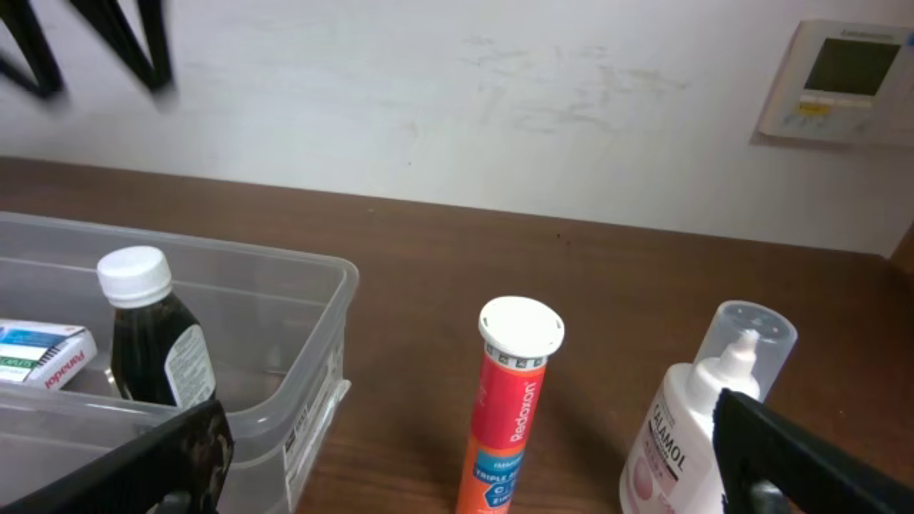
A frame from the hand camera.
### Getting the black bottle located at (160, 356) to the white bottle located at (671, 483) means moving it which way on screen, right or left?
right

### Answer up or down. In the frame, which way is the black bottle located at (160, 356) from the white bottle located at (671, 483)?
up

